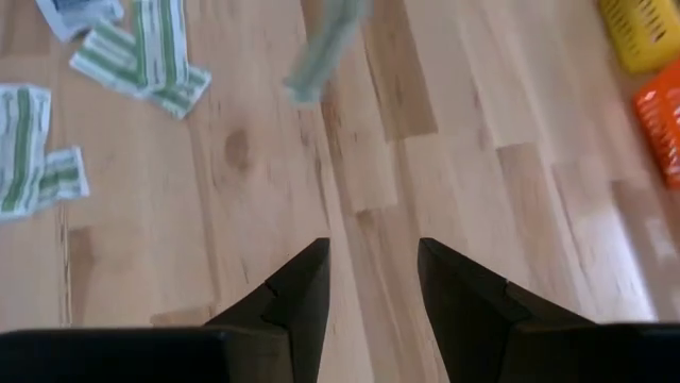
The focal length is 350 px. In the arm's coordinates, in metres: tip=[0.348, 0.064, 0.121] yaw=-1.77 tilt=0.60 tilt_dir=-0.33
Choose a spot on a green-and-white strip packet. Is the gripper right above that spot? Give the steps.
Green-and-white strip packet: at (154, 30)
Where the gripper would land: (342, 264)
Gap right in the image ≈ -0.141 m
Gap up in the image ≈ 0.169 m
Image right, in the arm's axes = (cos(yaw), sin(yaw)) = (cos(-1.77), sin(-1.77)) = (-0.198, -0.980)
Image up, in the arm's axes = (-sin(yaw), cos(yaw)) = (0.980, -0.198)
Move = gap right × image right + gap up × image up = -0.141 × (-0.198, -0.980) + 0.169 × (0.980, -0.198) = (0.194, 0.105) m
Goal = tip + move = (0.348, 0.064) + (0.194, 0.105) = (0.542, 0.169) m
Length of the move = √(0.194² + 0.105²) = 0.221 m
Lined up (within 0.02 m)? 0.221 ≥ 0.02, so no
